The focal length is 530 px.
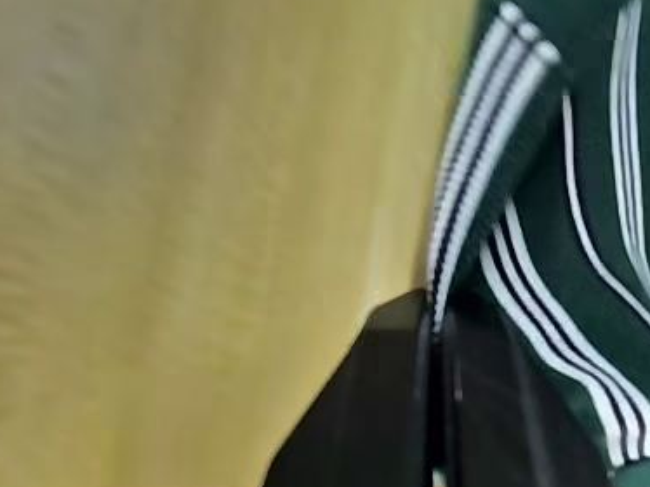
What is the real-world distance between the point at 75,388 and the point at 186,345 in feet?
0.08

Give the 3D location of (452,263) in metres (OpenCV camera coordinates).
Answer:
(0.022, 0.003, 0.087)

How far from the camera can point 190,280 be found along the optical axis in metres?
0.12

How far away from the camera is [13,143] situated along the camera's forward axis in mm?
115

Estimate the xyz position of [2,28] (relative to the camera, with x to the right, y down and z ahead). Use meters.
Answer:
(-0.063, -0.042, 0.115)

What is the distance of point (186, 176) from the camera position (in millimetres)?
125

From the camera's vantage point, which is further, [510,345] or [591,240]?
[591,240]

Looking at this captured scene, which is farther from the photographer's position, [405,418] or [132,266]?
[132,266]

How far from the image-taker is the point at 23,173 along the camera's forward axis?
0.380ft

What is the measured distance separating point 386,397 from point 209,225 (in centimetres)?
7.5

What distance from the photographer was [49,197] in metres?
0.12

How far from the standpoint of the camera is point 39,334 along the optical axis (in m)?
0.12

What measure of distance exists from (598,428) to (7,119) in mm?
153

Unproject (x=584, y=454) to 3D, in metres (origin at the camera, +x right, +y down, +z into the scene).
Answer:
(0.029, 0.024, 0.056)

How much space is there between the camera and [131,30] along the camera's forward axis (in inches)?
4.82

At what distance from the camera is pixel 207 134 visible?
127 millimetres

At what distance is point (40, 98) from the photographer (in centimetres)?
11.7

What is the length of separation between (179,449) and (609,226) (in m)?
0.12

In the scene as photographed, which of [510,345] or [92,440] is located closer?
[510,345]

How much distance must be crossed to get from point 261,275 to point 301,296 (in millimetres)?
11

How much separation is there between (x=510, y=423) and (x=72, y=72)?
11.0 centimetres
